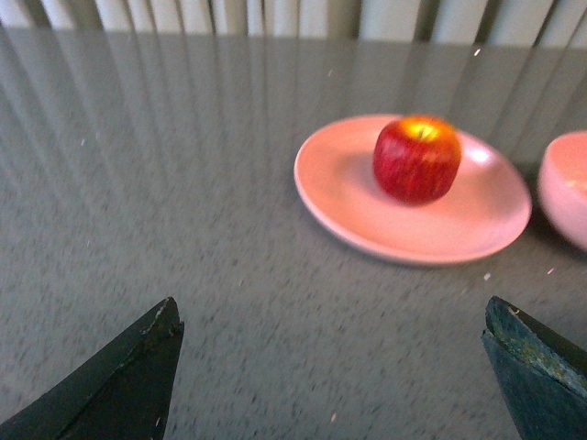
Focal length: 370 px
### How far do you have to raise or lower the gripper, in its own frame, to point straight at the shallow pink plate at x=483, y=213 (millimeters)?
79 down

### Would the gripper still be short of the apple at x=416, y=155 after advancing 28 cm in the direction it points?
nope

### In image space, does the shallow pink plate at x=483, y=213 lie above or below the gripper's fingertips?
above

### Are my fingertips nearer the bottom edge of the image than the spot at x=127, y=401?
nope

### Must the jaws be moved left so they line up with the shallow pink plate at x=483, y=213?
nope

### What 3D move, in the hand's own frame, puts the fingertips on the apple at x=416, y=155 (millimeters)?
84 right, 22 down and 185 forward

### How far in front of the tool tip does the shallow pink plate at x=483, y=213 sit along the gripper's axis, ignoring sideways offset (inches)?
7.9

